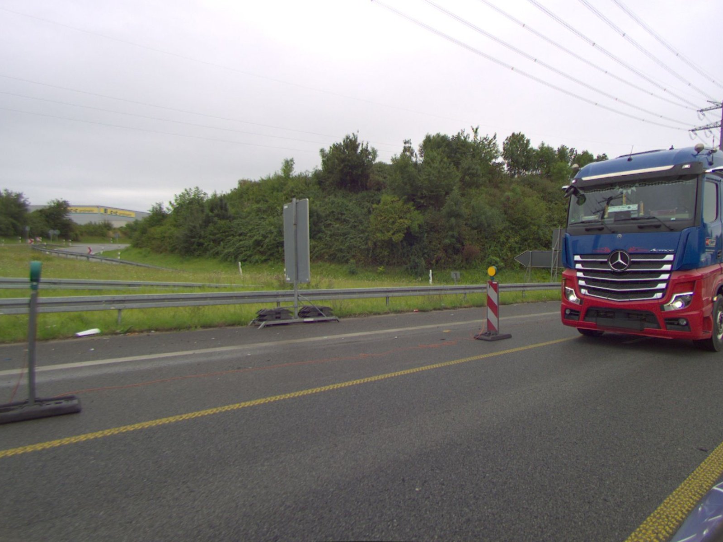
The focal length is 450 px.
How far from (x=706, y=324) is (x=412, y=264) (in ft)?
106

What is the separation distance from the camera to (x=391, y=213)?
39778 millimetres

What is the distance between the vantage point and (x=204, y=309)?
11648mm

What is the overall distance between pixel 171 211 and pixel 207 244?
43.8ft

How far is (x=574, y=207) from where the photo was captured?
9232 mm

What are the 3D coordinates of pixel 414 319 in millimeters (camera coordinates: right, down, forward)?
(1462, 1274, 12358)

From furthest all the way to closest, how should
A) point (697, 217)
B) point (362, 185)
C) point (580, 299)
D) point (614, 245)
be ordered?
point (362, 185)
point (580, 299)
point (614, 245)
point (697, 217)

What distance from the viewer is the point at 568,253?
9.13 metres

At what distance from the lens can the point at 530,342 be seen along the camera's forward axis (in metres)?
8.82

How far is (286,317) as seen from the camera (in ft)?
36.4

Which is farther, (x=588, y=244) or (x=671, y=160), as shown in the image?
(x=588, y=244)

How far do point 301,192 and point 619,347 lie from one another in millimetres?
45753

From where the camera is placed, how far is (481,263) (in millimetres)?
40358

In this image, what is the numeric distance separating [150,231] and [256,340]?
177 ft

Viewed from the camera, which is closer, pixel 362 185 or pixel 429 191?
pixel 429 191

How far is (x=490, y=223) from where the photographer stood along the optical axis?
42.0 metres

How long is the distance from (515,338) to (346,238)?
34.7 meters

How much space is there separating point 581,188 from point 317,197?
43.4 m

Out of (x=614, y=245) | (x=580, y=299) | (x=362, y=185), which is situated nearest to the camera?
(x=614, y=245)

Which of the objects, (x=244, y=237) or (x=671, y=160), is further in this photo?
(x=244, y=237)

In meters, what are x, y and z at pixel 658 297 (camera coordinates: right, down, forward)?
(5.23, 0.45, 7.83)

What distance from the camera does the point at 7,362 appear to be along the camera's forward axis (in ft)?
22.1

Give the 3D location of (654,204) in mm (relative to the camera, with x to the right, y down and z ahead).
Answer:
(6438, -1405, 9768)
